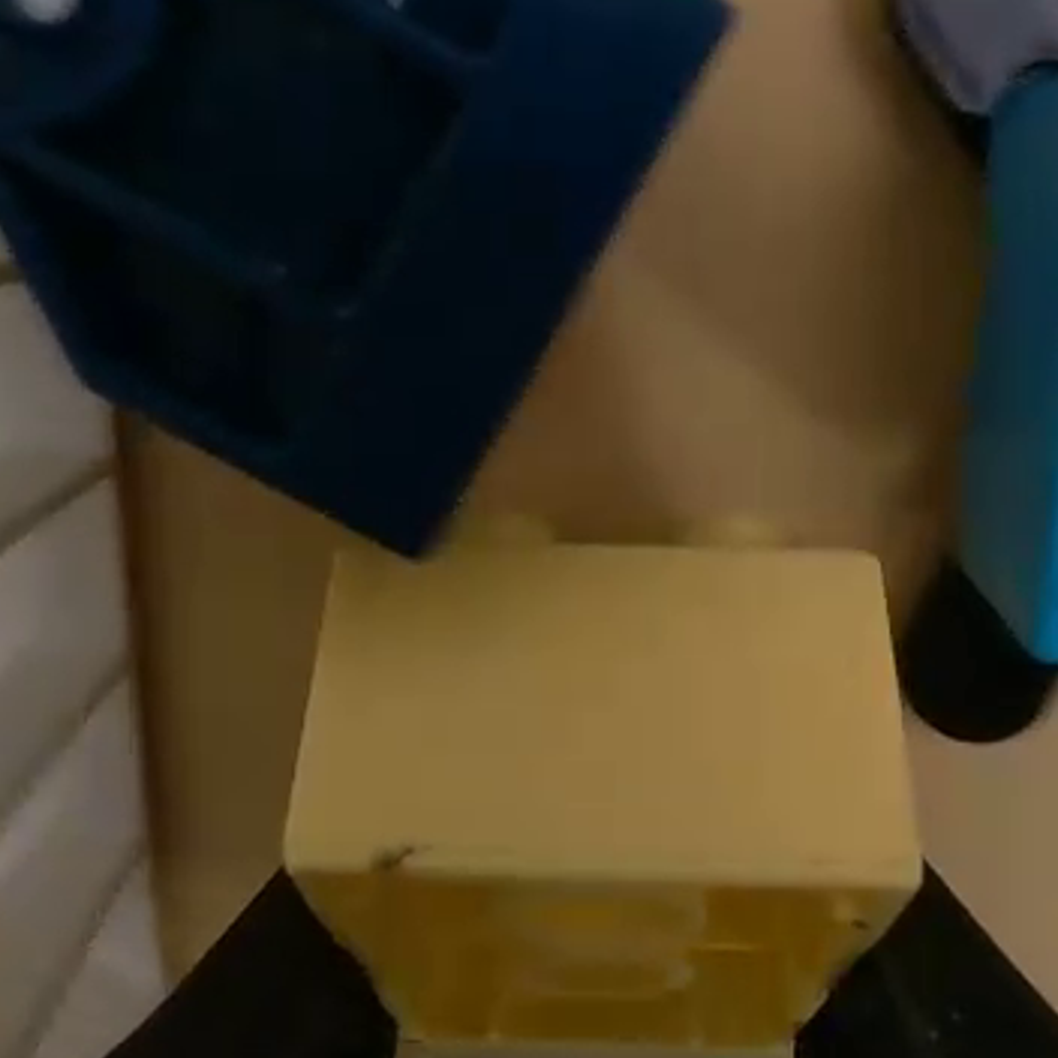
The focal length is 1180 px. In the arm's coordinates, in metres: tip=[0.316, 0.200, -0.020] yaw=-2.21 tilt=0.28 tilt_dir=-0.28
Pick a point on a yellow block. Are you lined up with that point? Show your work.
Yellow block: at (599, 719)
Where the gripper would land: (596, 854)
Gap right in the image ~ 0.003 m
Gap up in the image ~ 0.022 m
Image right, in the arm's axes = (cos(yaw), sin(yaw)) = (cos(-2.21), sin(-2.21)) = (-0.597, -0.803)
Image up, in the arm's axes = (-sin(yaw), cos(yaw)) = (0.803, -0.597)
Move = gap right * image right + gap up * image up = 0.003 * (-0.597, -0.803) + 0.022 * (0.803, -0.597) = (0.016, -0.016) m
Goal = tip + move = (0.316, 0.200) + (0.016, -0.016) = (0.332, 0.184) m
Distance to move = sqrt(0.016**2 + (-0.016)**2) = 0.023 m
Lined up (within 0.02 m)? 0.023 >= 0.02, so no
